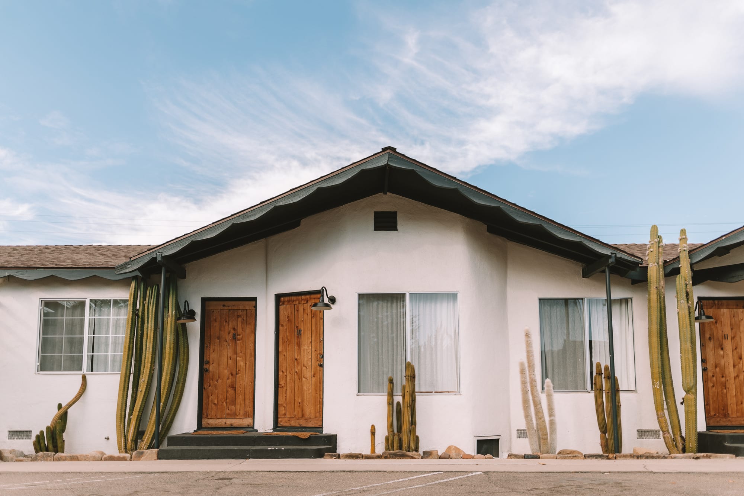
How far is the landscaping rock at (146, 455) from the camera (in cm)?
945.3
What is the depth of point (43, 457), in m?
9.703
